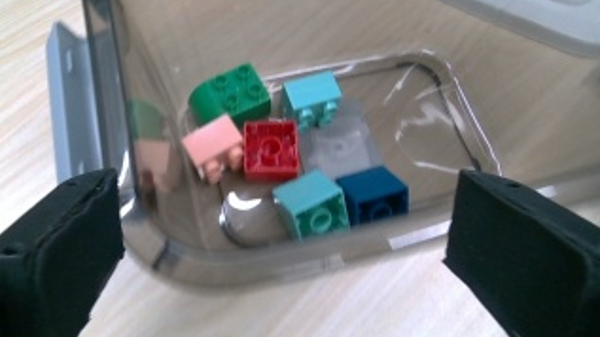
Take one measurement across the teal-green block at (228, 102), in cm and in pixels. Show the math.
Actual size ≈ 4.8 cm
Endpoints: (196, 117), (263, 87)
Size in the image = √((263 − 196)² + (117 − 87)²) = 73 px
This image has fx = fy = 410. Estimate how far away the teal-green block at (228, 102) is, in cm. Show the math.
Distance from the camera = focal length × actual size ÷ size in the image = 410 × 4.8 ÷ 73 = 27.0 cm
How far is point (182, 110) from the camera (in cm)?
27.9
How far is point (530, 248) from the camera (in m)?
0.073
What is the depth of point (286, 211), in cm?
23.2
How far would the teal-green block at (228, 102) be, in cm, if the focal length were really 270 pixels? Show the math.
Distance from the camera = focal length × actual size ÷ size in the image = 270 × 4.8 ÷ 73 = 17.8 cm
